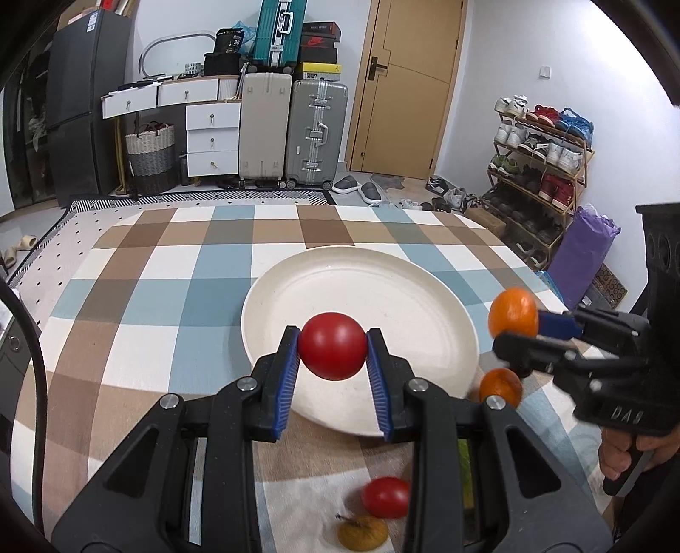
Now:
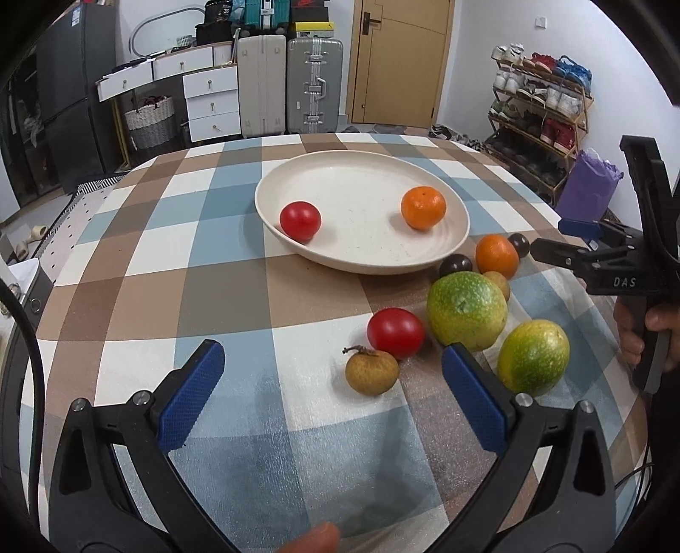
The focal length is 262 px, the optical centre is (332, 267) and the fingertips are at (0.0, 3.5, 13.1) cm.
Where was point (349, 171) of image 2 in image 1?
[350, 271]
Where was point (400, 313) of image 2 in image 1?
[396, 485]
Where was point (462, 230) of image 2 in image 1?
[470, 356]
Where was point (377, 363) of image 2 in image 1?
[369, 535]
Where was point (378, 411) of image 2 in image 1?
out of view
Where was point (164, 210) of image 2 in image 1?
[142, 298]
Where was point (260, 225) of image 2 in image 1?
[245, 356]
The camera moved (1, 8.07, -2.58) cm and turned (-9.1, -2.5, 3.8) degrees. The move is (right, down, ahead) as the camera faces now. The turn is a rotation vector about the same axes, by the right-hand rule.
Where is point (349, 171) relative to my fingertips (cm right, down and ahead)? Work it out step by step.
Match in image 1: (350, 271)
Lens distortion: too large to triangulate
Estimated depth: about 33.0 cm
Right of the camera: about 2.3 cm
Down from the camera: about -12.6 cm
Offset = (right, down, depth) - fingertips = (2.3, -12.6, 33.0) - (0.0, 3.5, 13.1) = (2.3, -16.1, 19.9) cm
Between the fingers? no
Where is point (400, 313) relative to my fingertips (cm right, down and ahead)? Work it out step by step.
Match in image 1: (396, 485)
Lens distortion: too large to triangulate
Estimated depth: about 15.5 cm
Right of the camera = (x - centre x) * depth / focal length = (400 - 332) * 15.5 / 262 = 4.0 cm
Down from the camera = (y - centre y) * depth / focal length = (313 - 267) * 15.5 / 262 = 2.7 cm
Offset = (right, down, depth) - fingertips = (4.0, 2.7, 15.5) - (0.0, 3.5, 13.1) = (4.0, -0.8, 2.4) cm
Between the fingers? no
